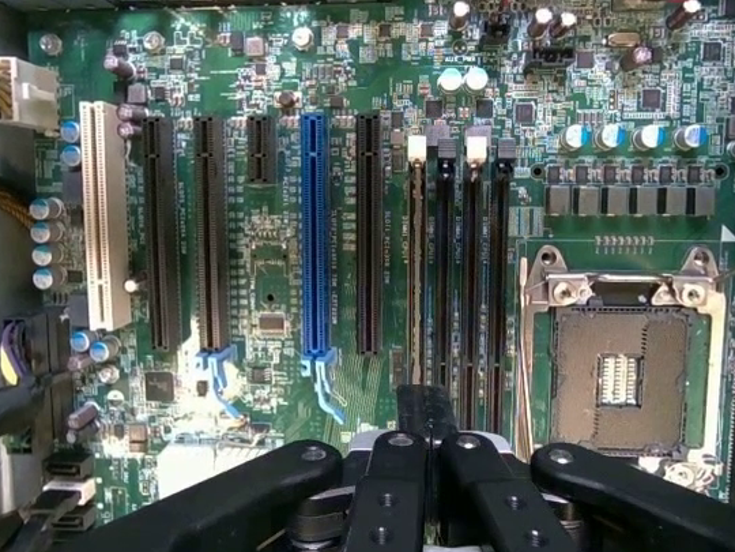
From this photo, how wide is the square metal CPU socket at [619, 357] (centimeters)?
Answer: Approximately 4.8 centimeters.
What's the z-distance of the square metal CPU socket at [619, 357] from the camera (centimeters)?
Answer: The camera is 20.2 centimeters from the square metal CPU socket at [619, 357].
